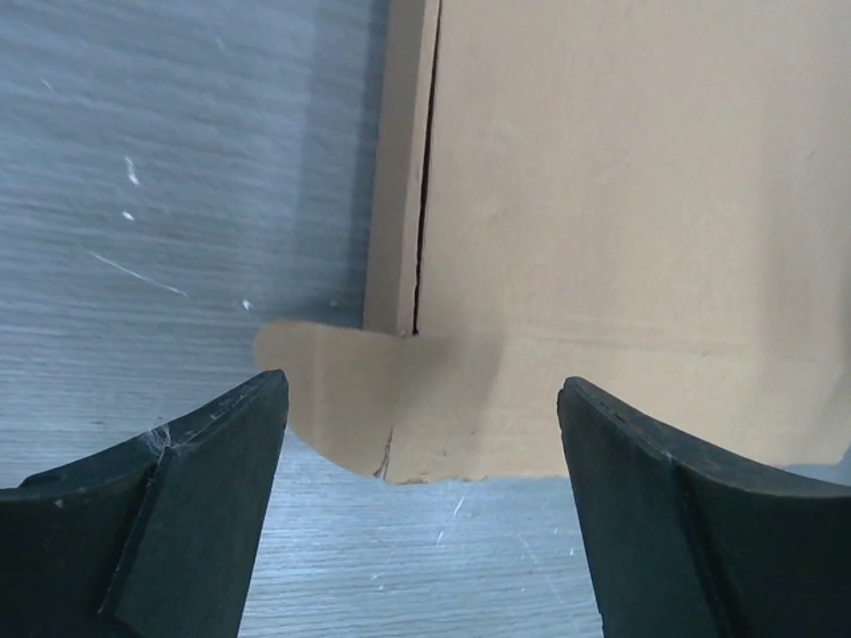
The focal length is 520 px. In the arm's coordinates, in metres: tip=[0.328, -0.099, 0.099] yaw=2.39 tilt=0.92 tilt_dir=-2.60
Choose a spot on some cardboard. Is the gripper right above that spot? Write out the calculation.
Cardboard: at (633, 215)
Going straight down, the gripper lands at: (390, 370)
Gap right in the picture ≈ 0.097 m
Gap up in the picture ≈ 0.058 m
Picture right, in the arm's axes = (cos(yaw), sin(yaw)) = (cos(2.39), sin(2.39)) = (-0.731, 0.683)
Picture up, in the arm's axes = (-sin(yaw), cos(yaw)) = (-0.683, -0.731)
Move = gap right × picture right + gap up × picture up = 0.097 × (-0.731, 0.683) + 0.058 × (-0.683, -0.731) = (-0.111, 0.024) m
Goal = tip + move = (0.328, -0.099) + (-0.111, 0.024) = (0.217, -0.075) m
Length of the move = √((-0.111)² + 0.024²) = 0.114 m
Lined up (within 0.02 m)? 0.114 ≥ 0.02, so no
